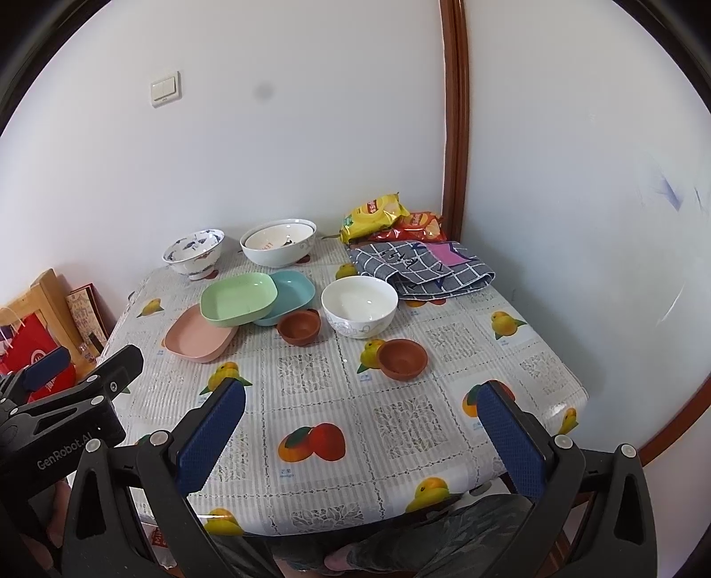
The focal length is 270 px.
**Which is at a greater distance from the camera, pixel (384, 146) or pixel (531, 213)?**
Pixel (384, 146)

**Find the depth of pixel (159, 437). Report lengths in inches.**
Approx. 2.4 inches

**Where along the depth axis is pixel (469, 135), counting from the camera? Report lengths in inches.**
Approx. 25.7 inches

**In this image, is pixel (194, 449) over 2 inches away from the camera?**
Yes

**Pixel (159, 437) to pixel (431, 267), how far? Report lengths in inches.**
Approx. 22.0 inches

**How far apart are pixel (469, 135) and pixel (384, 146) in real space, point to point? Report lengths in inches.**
Approx. 10.2 inches

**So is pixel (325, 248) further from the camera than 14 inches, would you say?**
Yes

